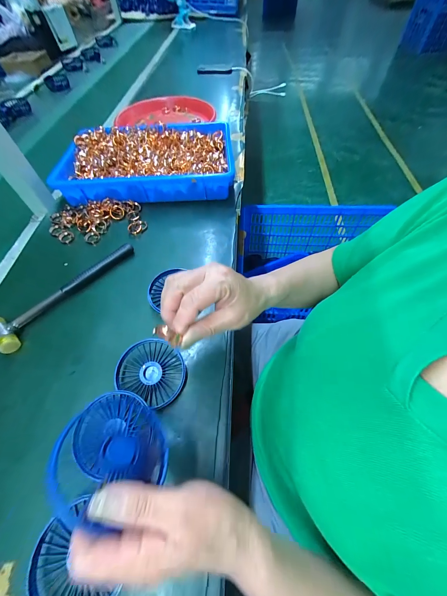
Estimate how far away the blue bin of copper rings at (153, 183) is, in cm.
55.1
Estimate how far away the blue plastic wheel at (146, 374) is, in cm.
31.6
